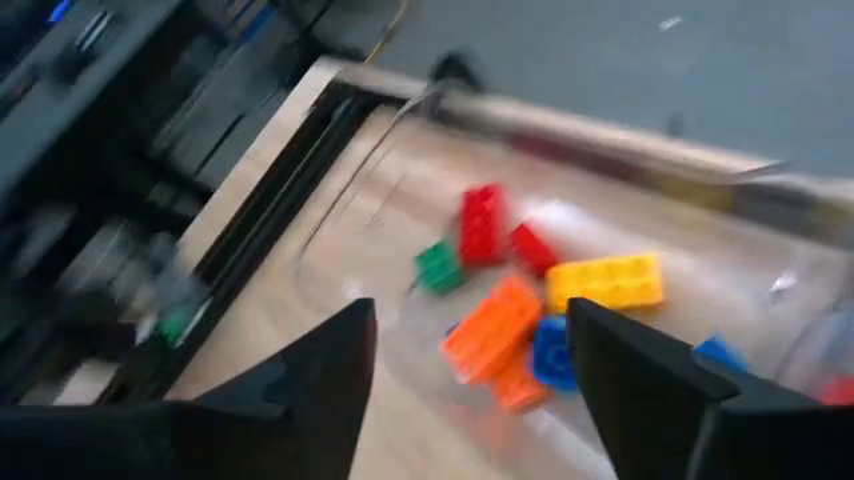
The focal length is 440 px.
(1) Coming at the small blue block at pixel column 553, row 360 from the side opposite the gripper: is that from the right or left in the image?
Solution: Right
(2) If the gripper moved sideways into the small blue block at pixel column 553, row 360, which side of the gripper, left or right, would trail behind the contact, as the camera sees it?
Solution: Left
